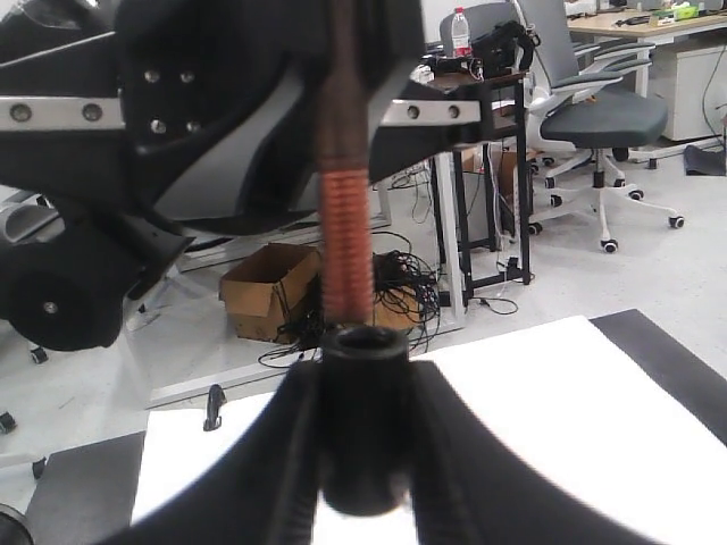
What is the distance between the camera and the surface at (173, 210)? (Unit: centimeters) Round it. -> About 15 cm.
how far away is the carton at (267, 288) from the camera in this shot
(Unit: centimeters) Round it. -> About 201 cm.
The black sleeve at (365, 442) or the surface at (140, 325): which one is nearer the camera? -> The black sleeve at (365, 442).
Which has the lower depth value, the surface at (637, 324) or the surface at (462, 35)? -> The surface at (637, 324).
